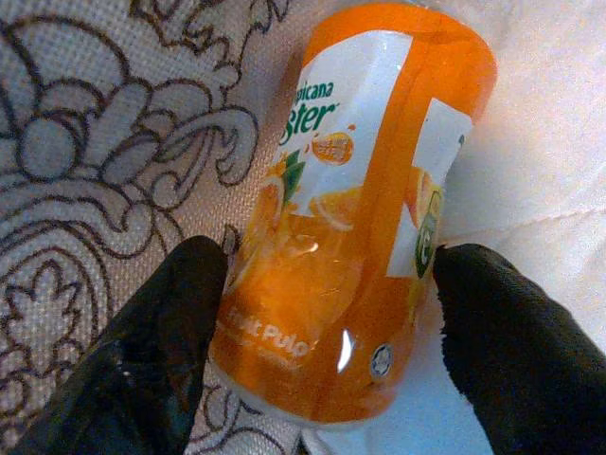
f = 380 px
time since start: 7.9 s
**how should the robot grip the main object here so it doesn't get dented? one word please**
gently

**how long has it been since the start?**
7.9 seconds

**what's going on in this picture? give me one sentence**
an orange tropicana juice container lies on patterned and white fabric, with a dark gripper finger on either side of it.

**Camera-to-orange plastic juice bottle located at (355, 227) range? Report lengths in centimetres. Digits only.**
8.8

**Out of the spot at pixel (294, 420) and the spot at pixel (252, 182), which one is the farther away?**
spot at pixel (252, 182)

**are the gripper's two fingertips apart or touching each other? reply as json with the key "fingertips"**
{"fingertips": "apart"}

